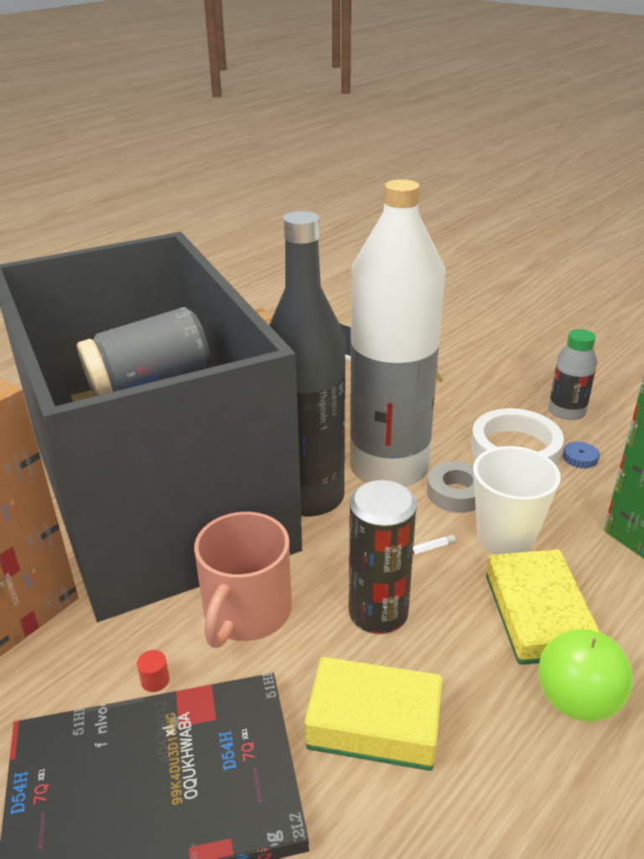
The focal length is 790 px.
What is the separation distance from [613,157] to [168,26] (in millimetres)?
2356

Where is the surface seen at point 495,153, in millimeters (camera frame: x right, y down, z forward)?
(402, -636, 1829)

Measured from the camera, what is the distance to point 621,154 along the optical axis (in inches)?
71.35

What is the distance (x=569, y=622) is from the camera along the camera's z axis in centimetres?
65.8

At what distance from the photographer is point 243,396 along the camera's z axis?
642 mm

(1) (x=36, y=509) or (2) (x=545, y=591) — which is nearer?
(1) (x=36, y=509)

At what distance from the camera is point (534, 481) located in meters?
0.765

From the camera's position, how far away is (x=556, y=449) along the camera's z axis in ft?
2.819

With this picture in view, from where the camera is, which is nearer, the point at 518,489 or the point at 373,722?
the point at 373,722

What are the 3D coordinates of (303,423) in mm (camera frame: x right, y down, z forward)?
(-17, -6, 743)

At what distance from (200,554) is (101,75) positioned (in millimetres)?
2381

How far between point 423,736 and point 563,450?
42.0cm

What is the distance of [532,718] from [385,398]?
12.61 inches

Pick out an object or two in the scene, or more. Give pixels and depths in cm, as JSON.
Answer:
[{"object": "cup", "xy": [508, 513], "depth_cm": 71.7}, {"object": "bottle", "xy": [573, 376], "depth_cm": 91.2}]

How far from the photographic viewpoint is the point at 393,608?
0.664 m

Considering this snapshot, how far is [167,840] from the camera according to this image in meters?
0.525

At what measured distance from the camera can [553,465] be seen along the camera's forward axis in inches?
29.09

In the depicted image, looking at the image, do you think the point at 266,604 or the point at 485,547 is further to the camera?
the point at 485,547
